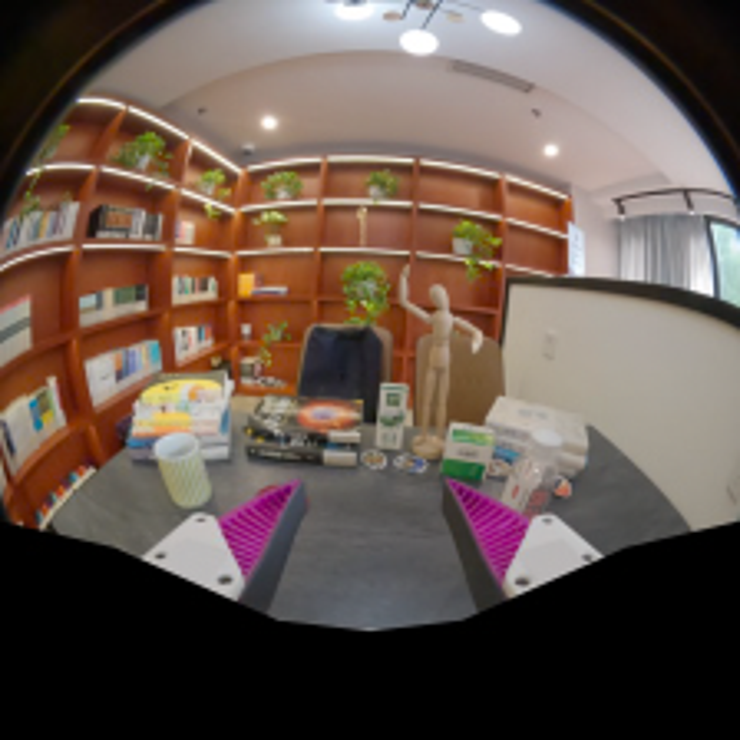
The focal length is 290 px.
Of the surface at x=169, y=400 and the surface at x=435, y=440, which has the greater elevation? the surface at x=169, y=400
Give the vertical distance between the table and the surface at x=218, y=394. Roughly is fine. 0.10 m
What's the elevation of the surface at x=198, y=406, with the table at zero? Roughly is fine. 0.08 m
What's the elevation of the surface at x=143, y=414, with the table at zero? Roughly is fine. 0.08 m
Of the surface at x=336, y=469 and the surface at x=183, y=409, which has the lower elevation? the surface at x=336, y=469
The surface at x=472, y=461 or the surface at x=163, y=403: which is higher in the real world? the surface at x=163, y=403
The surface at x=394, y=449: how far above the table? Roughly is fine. 0.00 m
